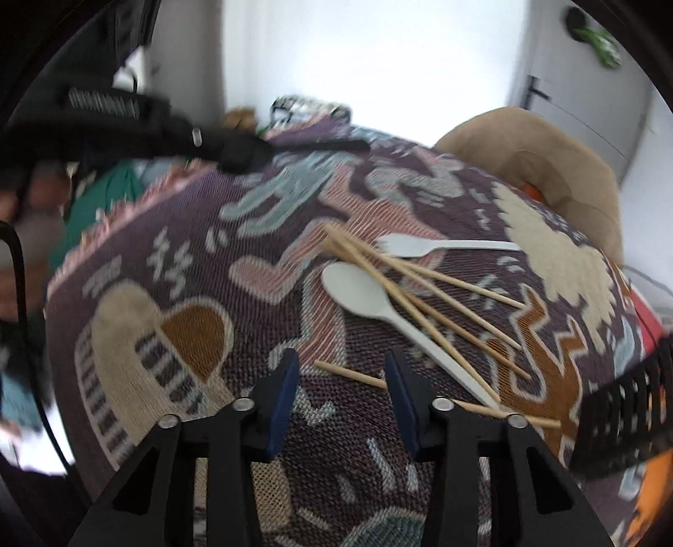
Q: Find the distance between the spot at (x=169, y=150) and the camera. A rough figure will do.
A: Around 4 in.
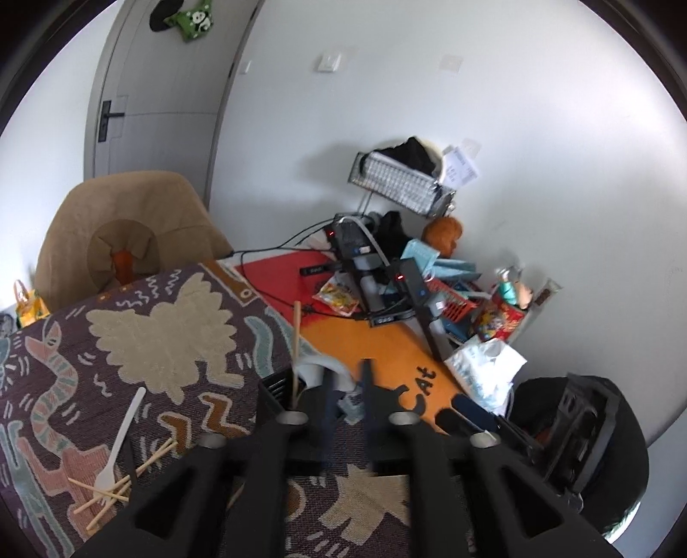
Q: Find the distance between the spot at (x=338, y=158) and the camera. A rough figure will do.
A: Around 33 in.
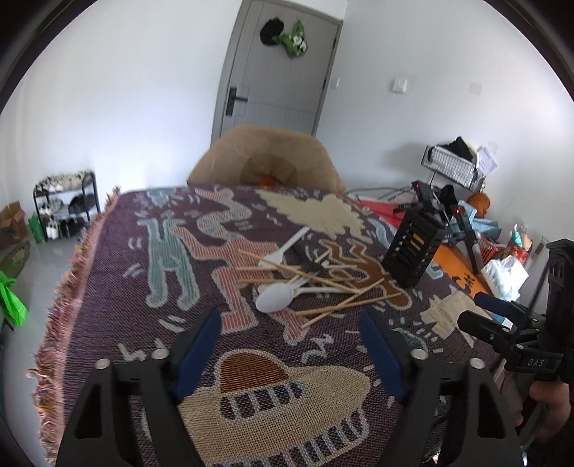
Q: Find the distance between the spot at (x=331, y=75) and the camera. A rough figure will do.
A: Around 56 in.
